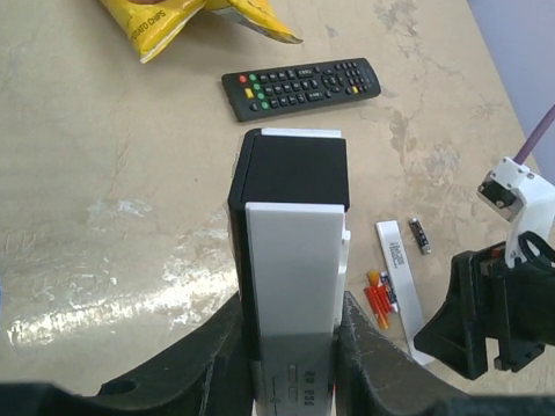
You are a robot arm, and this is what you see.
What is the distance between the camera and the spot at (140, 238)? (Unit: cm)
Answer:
35.1 cm
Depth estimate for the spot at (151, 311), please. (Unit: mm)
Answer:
335 mm
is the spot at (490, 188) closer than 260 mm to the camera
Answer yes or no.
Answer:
No
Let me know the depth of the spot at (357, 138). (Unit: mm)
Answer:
499 mm
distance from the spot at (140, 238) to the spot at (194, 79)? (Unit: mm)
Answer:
159 mm
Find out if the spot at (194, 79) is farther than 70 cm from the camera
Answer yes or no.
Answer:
No
